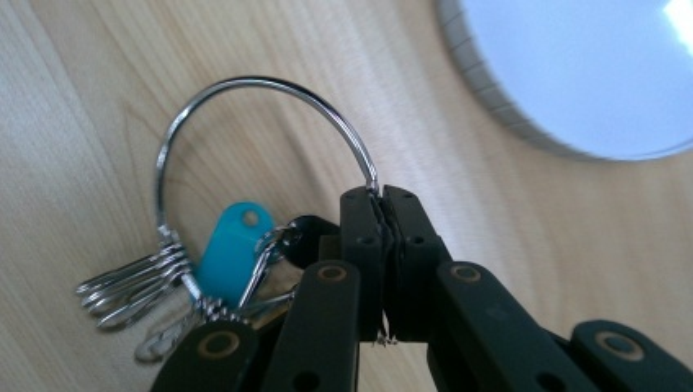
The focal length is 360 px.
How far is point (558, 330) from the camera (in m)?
0.172
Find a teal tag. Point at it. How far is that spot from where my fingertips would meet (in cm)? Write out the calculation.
Where the fingertips would meet: pixel (373, 216), depth ≈ 11.2 cm
Teal tag: pixel (229, 249), depth ≈ 13.5 cm
Forward = object depth − fingertip depth = 13.5 − 11.2 = 2.3 cm
Right of the fingertips ≈ -5.3 cm
Down from the fingertips ≈ 1.4 cm
Total distance = √(forward² + right² + down²) = √(2.3² + (-5.3)² + 1.4²) = 5.9 cm
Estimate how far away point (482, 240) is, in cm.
16.0
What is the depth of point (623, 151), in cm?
15.3
